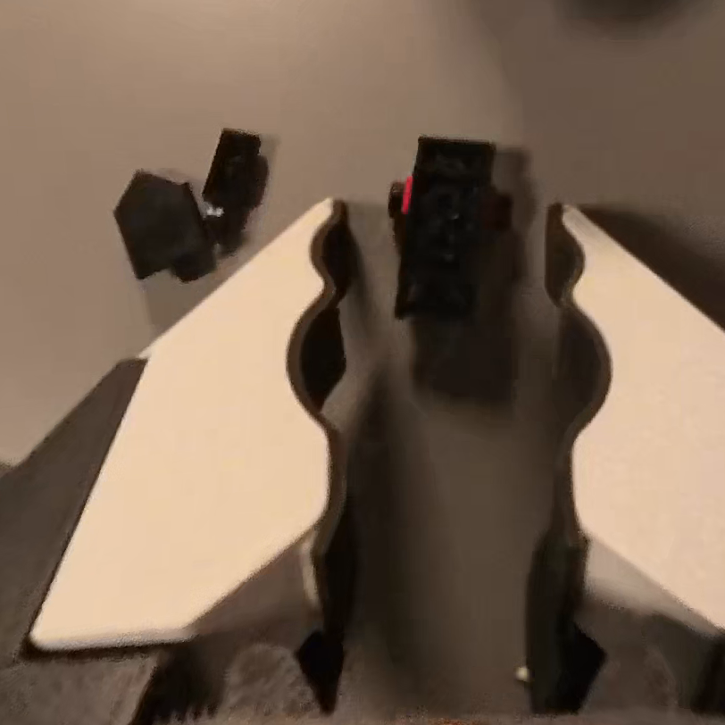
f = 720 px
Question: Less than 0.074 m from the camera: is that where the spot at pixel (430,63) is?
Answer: nope

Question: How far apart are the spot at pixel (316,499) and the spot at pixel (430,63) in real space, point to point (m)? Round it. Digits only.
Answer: 0.12

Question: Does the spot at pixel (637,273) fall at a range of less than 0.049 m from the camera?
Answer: nope

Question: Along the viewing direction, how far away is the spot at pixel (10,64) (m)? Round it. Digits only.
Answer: 0.16

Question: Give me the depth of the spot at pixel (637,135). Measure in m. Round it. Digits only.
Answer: 0.15

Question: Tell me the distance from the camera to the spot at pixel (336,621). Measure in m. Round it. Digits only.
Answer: 0.14

